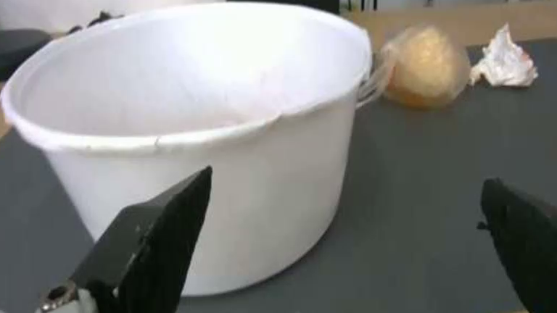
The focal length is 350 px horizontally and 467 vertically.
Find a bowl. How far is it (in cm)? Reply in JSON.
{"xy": [188, 138], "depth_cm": 15.1}
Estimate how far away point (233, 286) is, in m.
0.213
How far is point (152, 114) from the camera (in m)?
0.309
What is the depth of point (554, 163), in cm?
31.9
